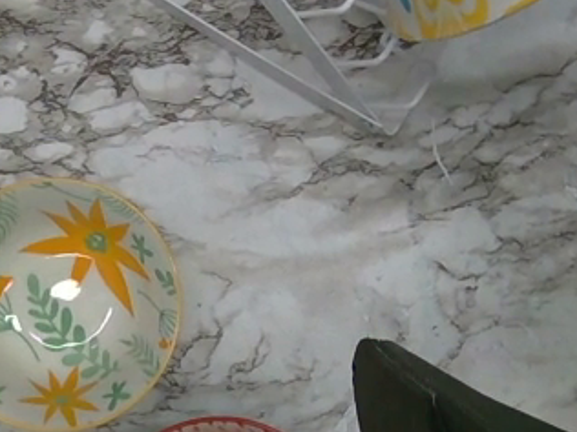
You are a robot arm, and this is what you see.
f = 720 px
true distance the point at (183, 374) to the point at (265, 256): 3in
the point at (327, 256) z distance from camera: 16in
camera depth of the point at (453, 130): 17in
the point at (183, 374) depth from viewpoint: 15in
far object the point at (488, 10) vs the point at (214, 376): The point at (214, 376)
lens-to-point at (53, 53) distance: 15in
depth at the point at (265, 256): 16in
